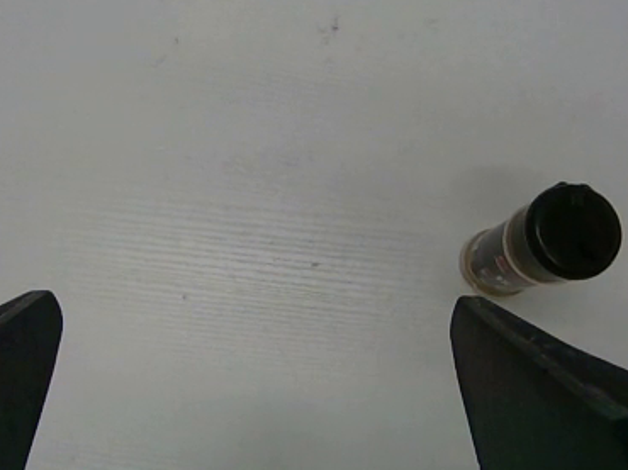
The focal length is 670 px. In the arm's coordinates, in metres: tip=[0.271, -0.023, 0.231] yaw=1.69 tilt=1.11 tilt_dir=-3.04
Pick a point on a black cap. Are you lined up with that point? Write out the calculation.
Black cap: pixel (571, 226)
Spot straight below the gripper: (255, 354)
Offset right in the image ≈ 0.130 m
Offset up in the image ≈ 0.048 m
Image right, in the arm's axes = (cos(yaw), sin(yaw)) = (cos(1.69), sin(1.69)) = (-0.119, 0.993)
Image up, in the arm's axes = (-sin(yaw), cos(yaw)) = (-0.993, -0.119)
Move = offset right · image right + offset up · image up = 0.130 · (-0.119, 0.993) + 0.048 · (-0.993, -0.119) = (-0.063, 0.123) m
New position = tip + move = (0.271, -0.023) + (-0.063, 0.123) = (0.208, 0.100) m
Length of the move = √((-0.063)² + 0.123²) = 0.138 m
Lined up (within 0.02 m)? 0.138 ≥ 0.02, so no
